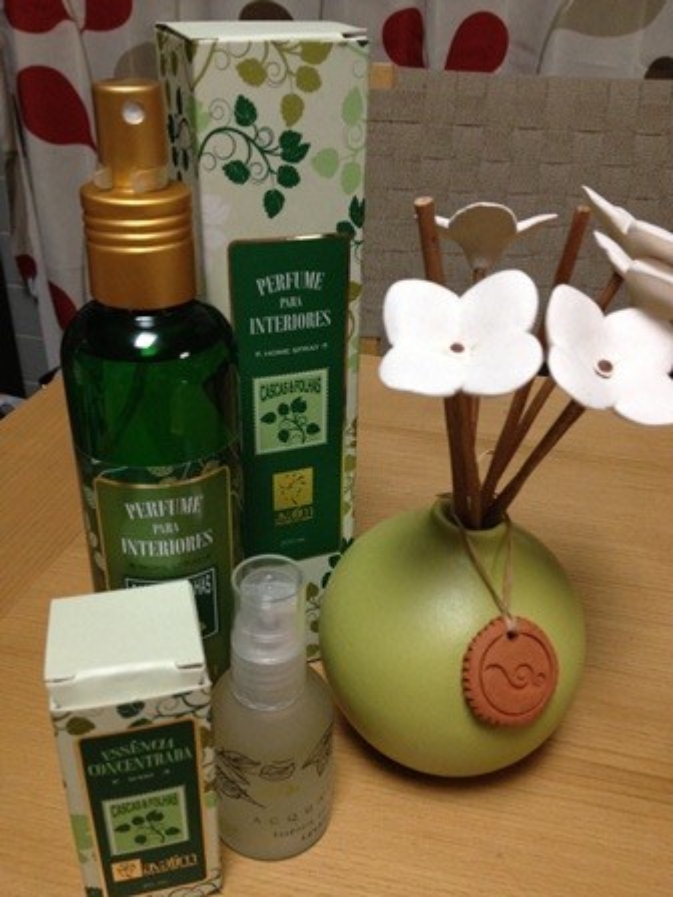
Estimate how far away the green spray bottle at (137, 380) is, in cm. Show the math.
Edges: (103, 82), (216, 678)
Real size ≈ 17.0 cm
Apparent size = sqrt((216 - 103)^2 + (678 - 82)^2) = 607 px
Focal length ≈ 910 px
Distance = focal length * real size / apparent size = 910 * 17.0 / 607 = 25.5 cm
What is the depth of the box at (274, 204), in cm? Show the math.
Edges: (347, 24), (347, 537)
Real size ≈ 16.9 cm
Apparent size = 537 - 24 = 513 px
Distance = focal length * real size / apparent size = 910 * 16.9 / 513 = 30.0 cm
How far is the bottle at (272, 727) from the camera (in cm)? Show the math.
Edges: (272, 556), (272, 860)
Real size ≈ 8.6 cm
Apparent size = 860 - 556 = 304 px
Distance = focal length * real size / apparent size = 910 * 8.6 / 304 = 25.7 cm
